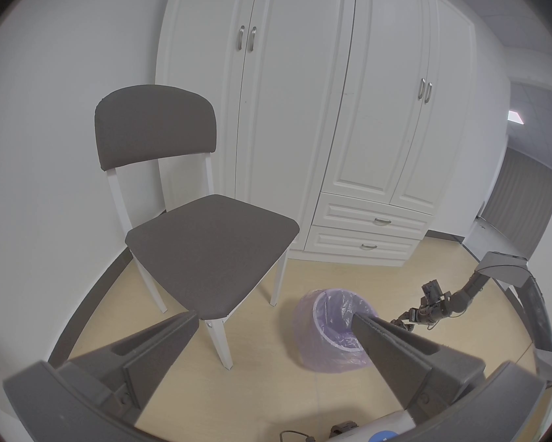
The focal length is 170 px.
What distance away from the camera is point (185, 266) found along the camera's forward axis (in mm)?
304

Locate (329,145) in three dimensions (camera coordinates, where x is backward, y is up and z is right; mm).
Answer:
(-685, 324, 228)

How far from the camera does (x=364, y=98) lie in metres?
0.57

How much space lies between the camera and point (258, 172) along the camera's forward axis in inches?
29.53

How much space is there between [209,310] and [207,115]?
57.3 centimetres

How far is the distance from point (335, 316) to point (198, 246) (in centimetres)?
48.8

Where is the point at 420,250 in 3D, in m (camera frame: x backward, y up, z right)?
(-1.312, -0.260, 1.387)

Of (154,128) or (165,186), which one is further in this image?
(165,186)

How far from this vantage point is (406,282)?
3.061 ft

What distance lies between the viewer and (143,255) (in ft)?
1.04

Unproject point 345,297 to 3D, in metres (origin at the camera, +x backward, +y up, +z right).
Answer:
(-0.538, -0.265, 0.247)

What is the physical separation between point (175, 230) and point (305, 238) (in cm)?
68.4

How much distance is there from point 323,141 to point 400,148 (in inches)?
15.23

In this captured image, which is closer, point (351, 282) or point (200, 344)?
point (200, 344)

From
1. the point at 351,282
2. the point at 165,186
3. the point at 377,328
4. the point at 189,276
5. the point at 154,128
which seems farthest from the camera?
the point at 351,282

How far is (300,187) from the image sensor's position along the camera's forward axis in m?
0.78

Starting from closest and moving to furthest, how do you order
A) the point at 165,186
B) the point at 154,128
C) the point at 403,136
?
the point at 154,128 → the point at 403,136 → the point at 165,186

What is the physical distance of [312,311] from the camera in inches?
18.55

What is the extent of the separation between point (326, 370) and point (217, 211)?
61.2cm

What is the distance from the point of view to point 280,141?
26.78 inches

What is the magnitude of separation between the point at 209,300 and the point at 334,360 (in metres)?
0.40

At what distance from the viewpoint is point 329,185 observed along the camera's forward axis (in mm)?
775
